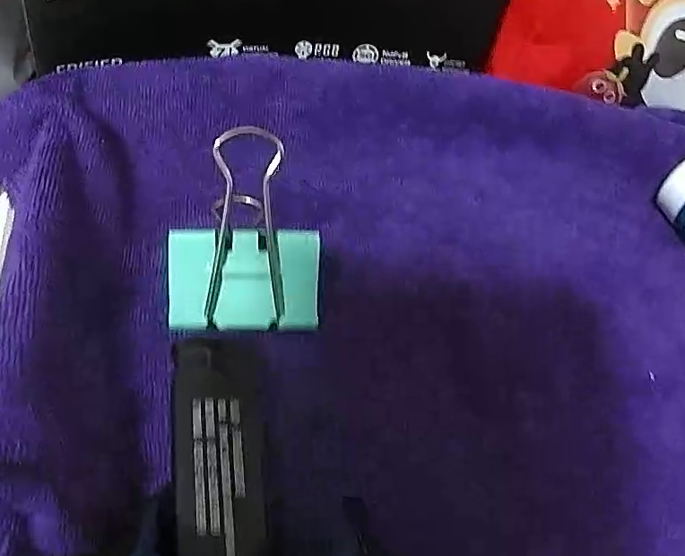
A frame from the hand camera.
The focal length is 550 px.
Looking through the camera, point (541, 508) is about 14 cm away.
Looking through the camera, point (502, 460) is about 14 cm away.
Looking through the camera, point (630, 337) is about 18 cm away.
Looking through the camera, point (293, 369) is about 15 cm away.
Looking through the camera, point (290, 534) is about 12 cm away.
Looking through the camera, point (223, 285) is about 14 cm away.
